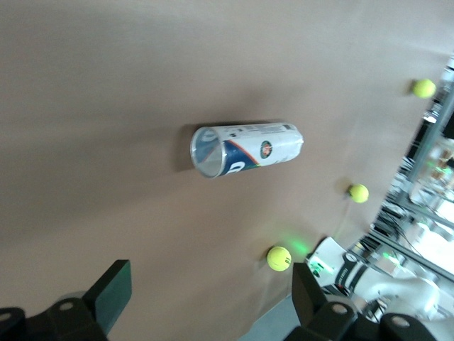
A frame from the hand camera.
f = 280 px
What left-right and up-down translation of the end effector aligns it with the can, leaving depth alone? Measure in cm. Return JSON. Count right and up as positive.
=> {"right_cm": 0.8, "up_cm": 7.6}
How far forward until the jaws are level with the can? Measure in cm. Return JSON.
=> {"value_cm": 23.3}
